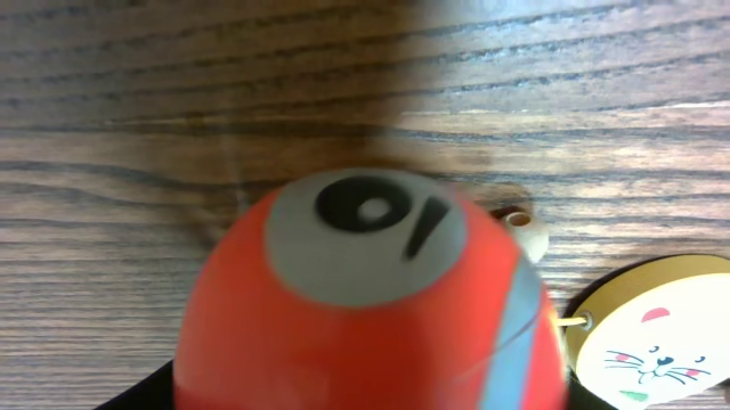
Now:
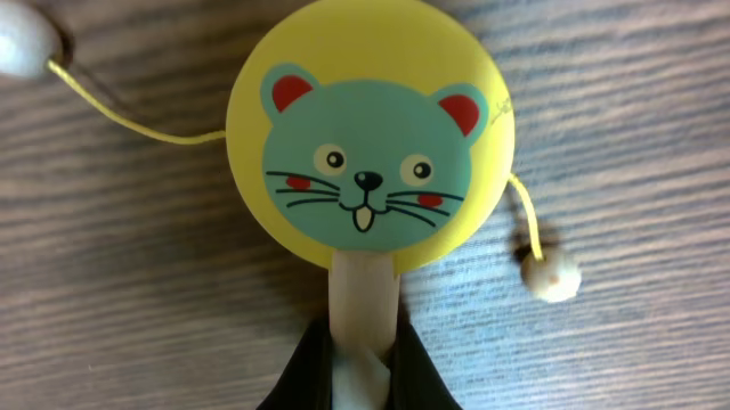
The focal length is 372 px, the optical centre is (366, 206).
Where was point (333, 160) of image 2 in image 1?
[653, 349]
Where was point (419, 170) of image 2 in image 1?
[698, 359]
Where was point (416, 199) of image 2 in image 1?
[685, 372]
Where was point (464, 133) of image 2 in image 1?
out of view
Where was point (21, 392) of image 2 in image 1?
out of view
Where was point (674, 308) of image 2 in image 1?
out of view
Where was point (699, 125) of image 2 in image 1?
out of view
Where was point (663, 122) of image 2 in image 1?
out of view
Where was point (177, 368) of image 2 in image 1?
out of view
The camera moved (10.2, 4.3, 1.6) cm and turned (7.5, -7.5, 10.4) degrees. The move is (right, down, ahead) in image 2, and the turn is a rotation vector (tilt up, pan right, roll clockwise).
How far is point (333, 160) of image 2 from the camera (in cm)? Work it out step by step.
In image 1: (653, 349)
Lens distortion: small
Without the rotation = (653, 349) rotated by (-7.5, 7.5, -10.4) degrees = (792, 360)
Shift in x = 792 − 333 = 459 px
Pixels from centre = 792 − 366 = 426 px
Depth = (focal length × move right − pixels from centre × move ahead) / shift = (372 × 10.2 − 426 × 1.6) / 459 = (3794.4 − 681.6) / 459 = 3112.8 / 459 = 6.8 cm
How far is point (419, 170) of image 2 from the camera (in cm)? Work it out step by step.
In image 1: (698, 359)
Lens distortion: small
Without the rotation = (698, 359) rotated by (-7.5, 7.5, -10.4) degrees = (857, 365)
Shift in x = 857 − 419 = 438 px
Pixels from centre = 857 − 366 = 491 px
Depth = (focal length × move right − pixels from centre × move ahead) / shift = (372 × 10.2 − 491 × 1.6) / 438 = (3794.4 − 785.6) / 438 = 3008.8 / 438 = 6.9 cm
